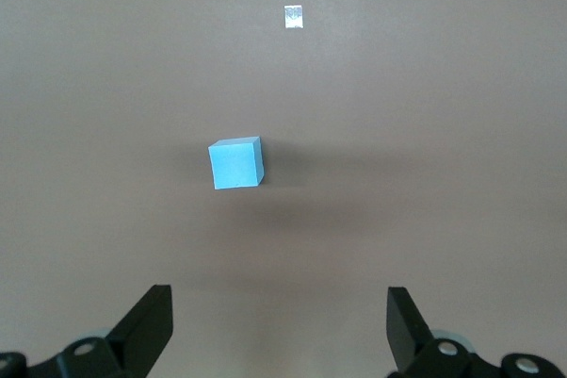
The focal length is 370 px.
TCP vertical move in camera frame for the blue block	Up.
sideways move to the blue block	Left 7.9 centimetres.
the blue block range from camera	48.7 centimetres.
